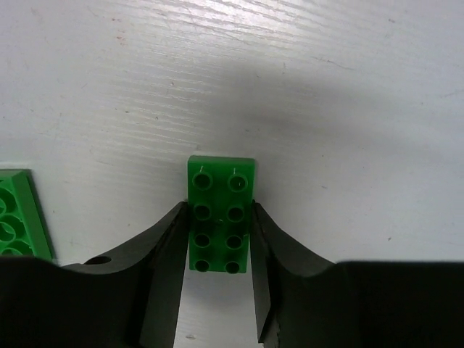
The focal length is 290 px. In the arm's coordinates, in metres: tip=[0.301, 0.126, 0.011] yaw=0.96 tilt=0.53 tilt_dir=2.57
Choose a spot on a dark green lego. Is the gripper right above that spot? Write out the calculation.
Dark green lego: at (221, 181)
Going straight down, the gripper lands at: (220, 209)
Gap right in the picture ≈ 0.001 m
Gap up in the picture ≈ 0.019 m
Picture right, in the arm's axes = (cos(yaw), sin(yaw)) = (cos(0.96), sin(0.96)) = (0.574, 0.819)
Picture up, in the arm's axes = (-sin(yaw), cos(yaw)) = (-0.819, 0.574)
Move = gap right × picture right + gap up × picture up = 0.001 × (0.574, 0.819) + 0.019 × (-0.819, 0.574) = (-0.015, 0.012) m
New position = tip + move = (0.301, 0.126) + (-0.015, 0.012) = (0.286, 0.138) m
Length of the move = √((-0.015)² + 0.012²) = 0.019 m
Lined up (within 0.02 m)? 0.019 < 0.02, so yes
